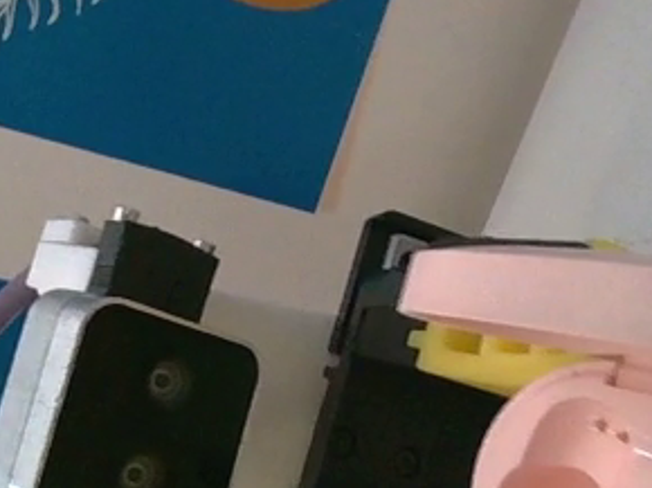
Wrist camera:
Operator: how about the spot at [581, 14], is it farther than 130 centimeters from the camera
a: No
b: Yes
Robot: a
Operator: how about the spot at [396, 131], is it farther than 39 centimeters from the camera
a: No
b: Yes
Robot: b
Operator: how about the spot at [286, 480], is it farther than 11 centimeters from the camera
a: Yes
b: No
Robot: a
Operator: how about the spot at [412, 365], is it farther than 40 centimeters from the camera
a: Yes
b: No
Robot: b
Operator: how about the spot at [482, 205], is it farther than 40 centimeters from the camera
a: Yes
b: No
Robot: a
Operator: how about the spot at [621, 154], is it farther than 30 centimeters from the camera
a: No
b: Yes
Robot: b
Operator: Estimate the camera's range to the spot at [363, 154].
a: 76.2 centimeters
b: 618.8 centimeters
c: 153.2 centimeters
d: 307.9 centimeters
Robot: a
